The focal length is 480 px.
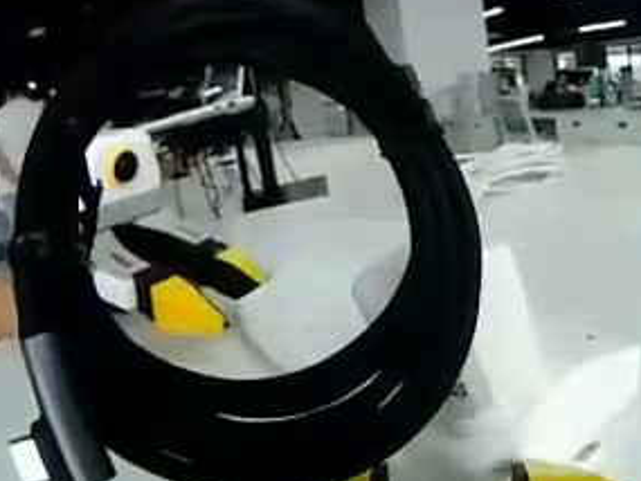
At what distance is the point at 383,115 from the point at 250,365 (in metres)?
0.193

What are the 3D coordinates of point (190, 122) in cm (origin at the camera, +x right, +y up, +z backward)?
(-24.0, 20.6, -81.1)

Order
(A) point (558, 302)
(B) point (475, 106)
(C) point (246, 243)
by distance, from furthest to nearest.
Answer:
1. (B) point (475, 106)
2. (C) point (246, 243)
3. (A) point (558, 302)

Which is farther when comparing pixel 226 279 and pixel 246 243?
pixel 246 243

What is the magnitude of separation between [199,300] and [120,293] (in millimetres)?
56

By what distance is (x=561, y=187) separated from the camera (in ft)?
1.799

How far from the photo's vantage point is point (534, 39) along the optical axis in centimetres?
497.3

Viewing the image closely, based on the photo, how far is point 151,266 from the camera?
11.72 inches

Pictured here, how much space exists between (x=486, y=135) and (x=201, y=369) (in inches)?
157.24

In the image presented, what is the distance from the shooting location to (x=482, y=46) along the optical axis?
4659mm

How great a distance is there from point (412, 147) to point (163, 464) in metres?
0.079

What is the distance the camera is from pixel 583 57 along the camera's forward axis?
467.7cm

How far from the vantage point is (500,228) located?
0.418 meters

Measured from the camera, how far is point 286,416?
0.092m

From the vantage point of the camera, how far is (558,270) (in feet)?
0.951

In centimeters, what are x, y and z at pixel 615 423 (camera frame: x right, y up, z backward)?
(10.5, -6.9, -14.0)

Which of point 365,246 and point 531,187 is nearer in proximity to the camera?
point 365,246
